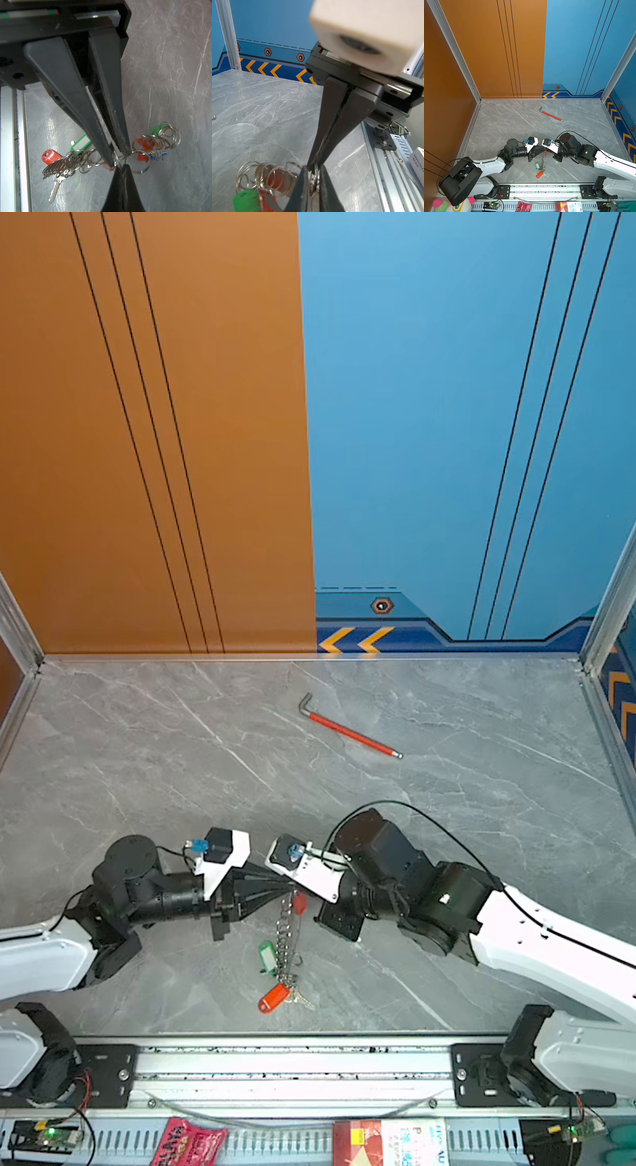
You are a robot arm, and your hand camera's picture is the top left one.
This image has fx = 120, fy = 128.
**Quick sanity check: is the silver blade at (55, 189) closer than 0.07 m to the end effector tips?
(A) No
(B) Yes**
A

